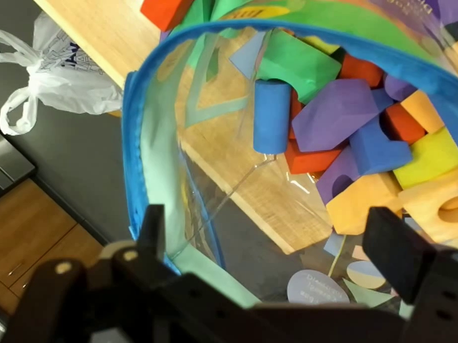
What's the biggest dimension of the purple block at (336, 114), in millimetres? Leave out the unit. 84
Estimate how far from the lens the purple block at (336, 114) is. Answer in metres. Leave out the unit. 0.318
